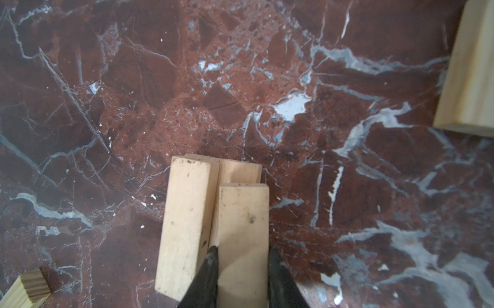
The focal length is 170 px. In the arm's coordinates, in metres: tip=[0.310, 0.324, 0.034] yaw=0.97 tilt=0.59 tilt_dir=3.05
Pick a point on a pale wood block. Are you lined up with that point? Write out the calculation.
Pale wood block: at (244, 199)
Going straight down, the gripper lands at: (238, 254)
Error right in the picture ≈ 0.005 m
Error up in the picture ≈ 0.029 m
Picture right, in the arm's axes = (cos(yaw), sin(yaw)) = (cos(0.97), sin(0.97)) = (0.565, 0.825)
Picture up, in the arm's axes = (-sin(yaw), cos(yaw)) = (-0.825, 0.565)
Move = error right × picture right + error up × picture up = 0.005 × (0.565, 0.825) + 0.029 × (-0.825, 0.565) = (-0.021, 0.021) m
New position = tip + move = (0.310, 0.324) + (-0.021, 0.021) = (0.289, 0.345) m
Distance to move = √((-0.021)² + 0.021²) = 0.030 m
Lined up (within 0.02 m)? 0.030 ≥ 0.02, so no
